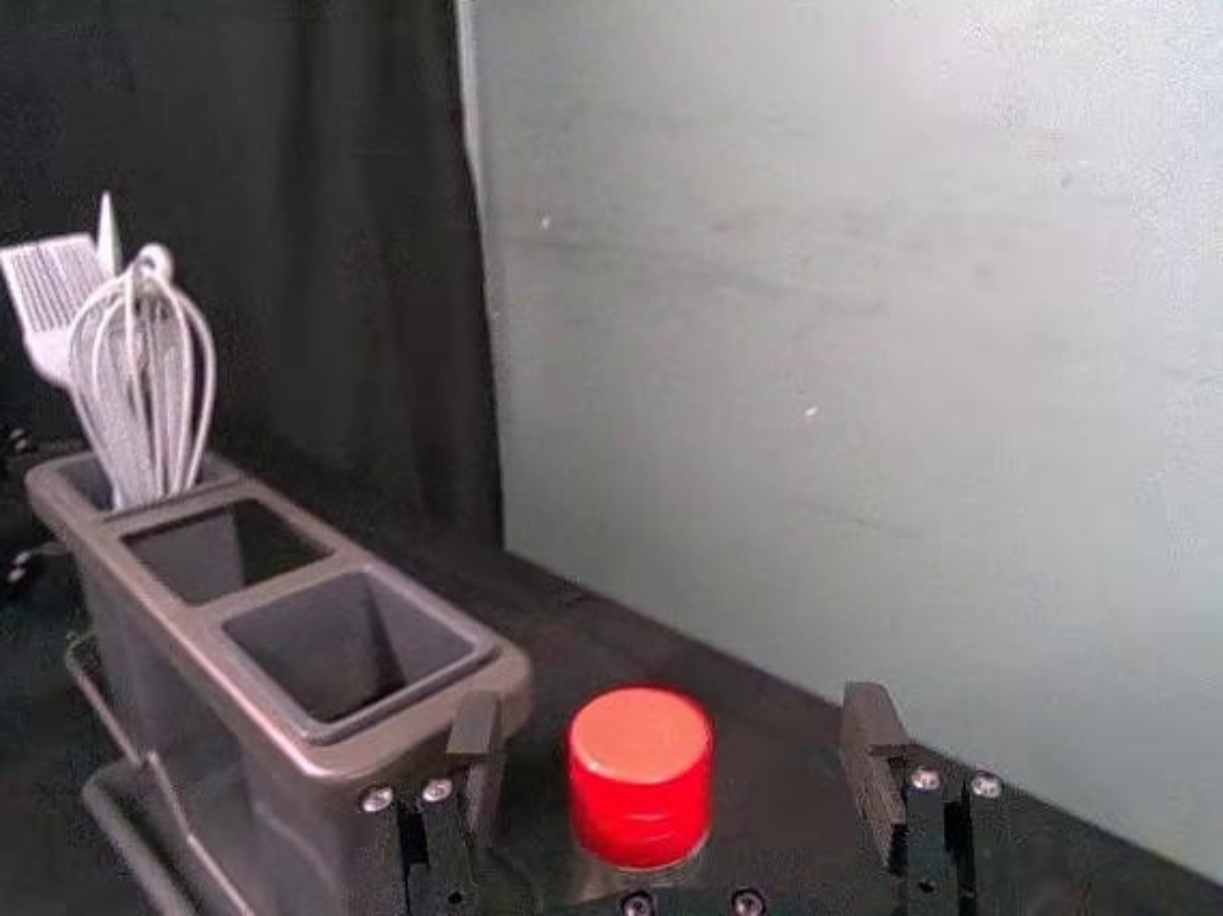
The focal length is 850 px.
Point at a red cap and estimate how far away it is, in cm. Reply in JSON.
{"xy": [638, 775], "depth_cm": 16.0}
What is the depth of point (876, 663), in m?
0.774
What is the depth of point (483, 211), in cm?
95.2
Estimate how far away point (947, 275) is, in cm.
63.9
